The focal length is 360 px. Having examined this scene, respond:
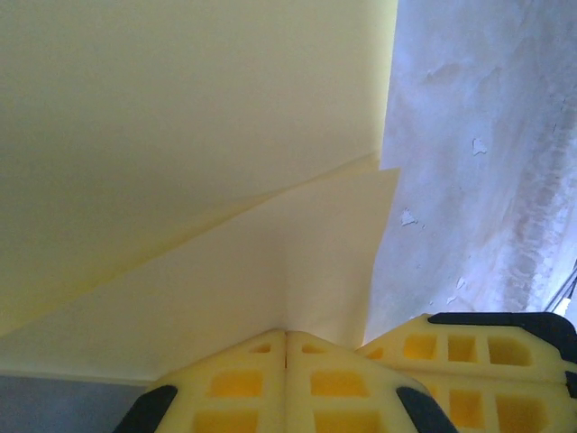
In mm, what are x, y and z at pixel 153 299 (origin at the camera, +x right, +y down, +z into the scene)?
(-24, 15, 65)

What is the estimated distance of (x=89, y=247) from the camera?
0.06 metres

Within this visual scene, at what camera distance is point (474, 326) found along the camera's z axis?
110mm

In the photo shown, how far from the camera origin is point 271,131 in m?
0.07

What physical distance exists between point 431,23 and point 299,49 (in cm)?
5.2

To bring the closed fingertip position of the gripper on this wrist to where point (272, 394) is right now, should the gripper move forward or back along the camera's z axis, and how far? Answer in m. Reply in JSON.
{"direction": "back", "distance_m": 0.032}

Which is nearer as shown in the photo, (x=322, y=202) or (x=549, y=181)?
(x=322, y=202)

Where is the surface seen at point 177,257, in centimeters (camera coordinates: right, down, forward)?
(-1.9, 0.7, 6.5)

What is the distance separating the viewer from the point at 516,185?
7.73 inches

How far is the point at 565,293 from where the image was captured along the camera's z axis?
0.51 meters

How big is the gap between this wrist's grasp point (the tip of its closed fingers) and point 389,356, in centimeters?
3.7

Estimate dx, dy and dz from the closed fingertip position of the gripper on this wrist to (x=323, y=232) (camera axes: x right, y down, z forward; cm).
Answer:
(1.0, -3.1, -0.3)

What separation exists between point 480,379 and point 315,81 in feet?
0.28

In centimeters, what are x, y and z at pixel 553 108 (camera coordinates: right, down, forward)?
(15.5, -6.3, 20.1)

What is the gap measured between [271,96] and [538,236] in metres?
0.29

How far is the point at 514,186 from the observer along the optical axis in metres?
0.19

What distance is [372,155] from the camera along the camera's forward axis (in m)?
0.10

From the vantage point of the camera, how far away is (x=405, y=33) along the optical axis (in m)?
0.09

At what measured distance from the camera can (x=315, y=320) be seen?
10.1 cm

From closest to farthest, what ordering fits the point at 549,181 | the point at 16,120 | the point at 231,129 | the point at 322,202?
1. the point at 16,120
2. the point at 231,129
3. the point at 322,202
4. the point at 549,181

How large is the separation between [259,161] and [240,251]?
0.75 inches

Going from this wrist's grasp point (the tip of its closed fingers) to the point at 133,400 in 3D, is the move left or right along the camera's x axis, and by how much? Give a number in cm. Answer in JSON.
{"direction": "left", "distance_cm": 3.0}

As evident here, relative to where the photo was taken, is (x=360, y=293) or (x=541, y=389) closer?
(x=541, y=389)

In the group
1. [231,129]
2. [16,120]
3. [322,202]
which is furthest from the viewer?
[322,202]

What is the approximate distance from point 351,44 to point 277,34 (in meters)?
0.02

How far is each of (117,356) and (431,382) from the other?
8.0cm

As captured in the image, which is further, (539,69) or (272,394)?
(539,69)
